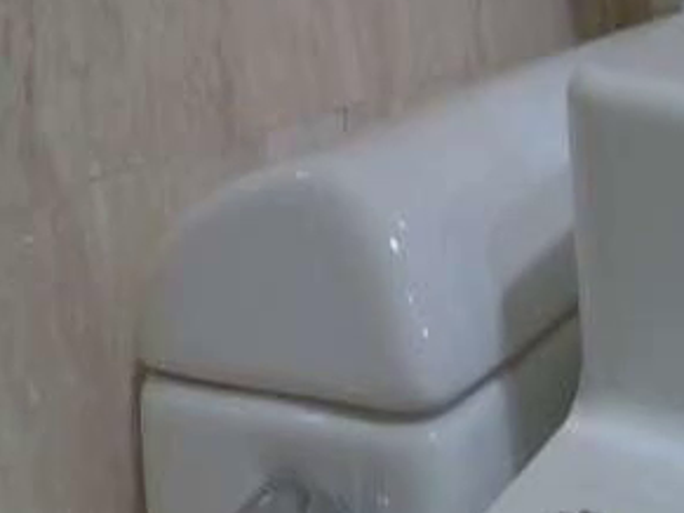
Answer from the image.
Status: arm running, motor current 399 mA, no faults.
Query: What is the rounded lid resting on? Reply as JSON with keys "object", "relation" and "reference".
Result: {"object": "rounded lid", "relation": "on", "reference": "white tank"}
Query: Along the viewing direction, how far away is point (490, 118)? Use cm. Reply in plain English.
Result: 31.6 cm.
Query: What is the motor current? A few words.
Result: 399 mA
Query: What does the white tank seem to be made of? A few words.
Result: Glazed ceramic or porcelain
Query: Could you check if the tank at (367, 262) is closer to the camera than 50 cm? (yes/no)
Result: Yes.
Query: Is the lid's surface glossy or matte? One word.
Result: Glossy
